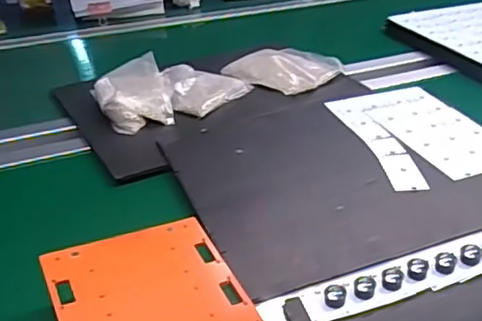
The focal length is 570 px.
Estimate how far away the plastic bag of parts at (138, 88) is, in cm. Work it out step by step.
Opposite edges: (140, 56), (173, 124)
Real span ≈ 12.5 cm
Span in the image = √((173 − 140)² + (124 − 56)²) = 76 px
Depth = focal length × real span ÷ span in the image = 570 × 12.5 ÷ 76 = 93.8 cm
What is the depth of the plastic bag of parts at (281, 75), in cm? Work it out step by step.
Opposite edges: (220, 72), (342, 65)
Real span ≈ 22.7 cm
Span in the image = √((342 − 220)² + (72 − 65)²) = 122 px
Depth = focal length × real span ÷ span in the image = 570 × 22.7 ÷ 122 = 106.1 cm
